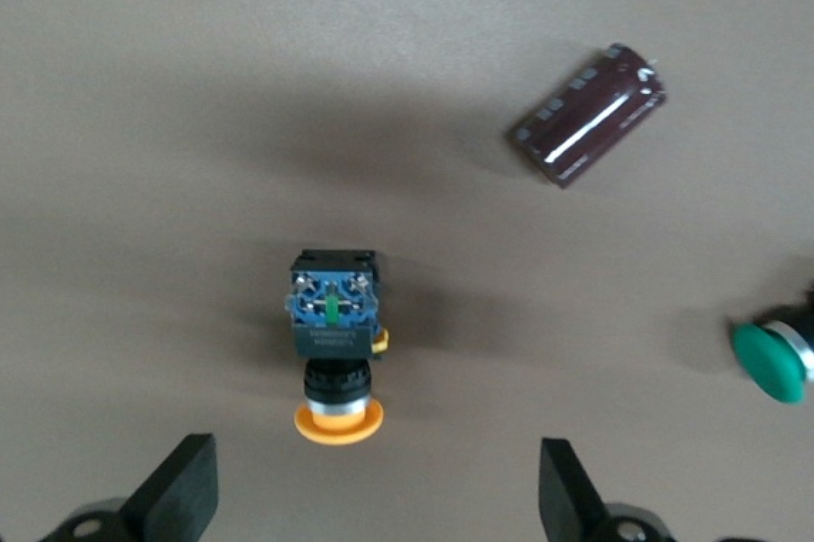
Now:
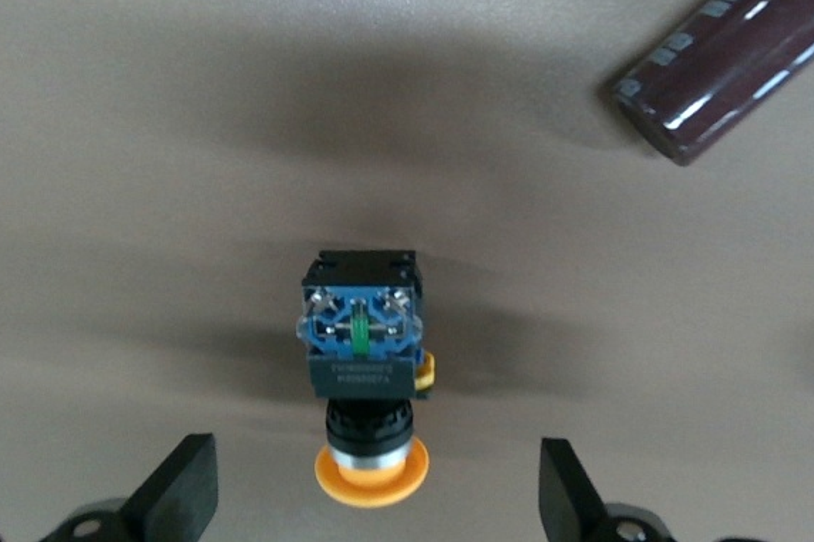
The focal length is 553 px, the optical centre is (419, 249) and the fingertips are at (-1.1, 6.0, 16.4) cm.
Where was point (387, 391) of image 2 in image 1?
[351, 352]
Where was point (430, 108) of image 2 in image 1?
[386, 145]
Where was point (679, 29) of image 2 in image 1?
[557, 95]
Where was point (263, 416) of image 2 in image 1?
[252, 386]
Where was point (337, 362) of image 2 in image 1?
[315, 328]
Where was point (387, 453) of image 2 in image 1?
[351, 402]
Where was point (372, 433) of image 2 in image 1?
[339, 385]
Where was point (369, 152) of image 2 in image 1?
[341, 176]
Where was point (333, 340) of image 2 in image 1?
[312, 313]
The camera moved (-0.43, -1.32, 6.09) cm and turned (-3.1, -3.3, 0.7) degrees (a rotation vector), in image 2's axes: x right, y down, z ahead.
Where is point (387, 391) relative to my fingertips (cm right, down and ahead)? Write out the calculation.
Match in image 1: (351, 352)
Lens distortion: small
Without the rotation = (351, 352) rotated by (3.1, 3.3, -0.7) degrees = (385, 321)
Parallax in y = 321 - 391 = -70 px
Pixels from centre = 321 - 249 = 72 px
Depth = (focal length * move down - pixels from centre * move ahead) / parallax = (553 * (-1.32) - 72 * 6.09) / (-70) = (-729.96 - 438.48) / (-70) = -1168.44 / (-70) = 16.7 cm
Right of the camera = (x - centre x) * depth / focal length = (387 - 419) * 16.7 / 553 = -1.0 cm
Down from the camera = (y - centre y) * depth / focal length = (391 - 249) * 16.7 / 553 = 4.3 cm
Offset = (right, down, depth) - fingertips = (-1.0, 4.3, 16.7) - (-1.1, 6.0, 16.4) = (0.1, -1.7, 0.3) cm
Between the fingers? maybe
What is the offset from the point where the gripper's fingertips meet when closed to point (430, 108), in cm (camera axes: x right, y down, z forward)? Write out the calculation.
Match in image 1: (386, 145)
Lens distortion: small
Without the rotation = (386, 145) rotated by (3.1, 3.3, -0.7) degrees = (416, 114)
Parallax in x = 416 - 430 = -14 px
Pixels from centre = 416 - 419 = -3 px
Depth = (focal length * move right - pixels from centre * move ahead) / parallax = (553 * (-0.43) - (-3) * 6.09) / (-14) = (-237.79 - (-18.27)) / (-14) = -219.52 / (-14) = 15.7 cm
Right of the camera = (x - centre x) * depth / focal length = (430 - 419) * 15.7 / 553 = 0.3 cm
Down from the camera = (y - centre y) * depth / focal length = (108 - 249) * 15.7 / 553 = -4.0 cm
Offset = (right, down, depth) - fingertips = (0.3, -4.0, 15.7) - (-1.1, 6.0, 16.4) = (1.4, -10.0, -0.7) cm
Between the fingers? no
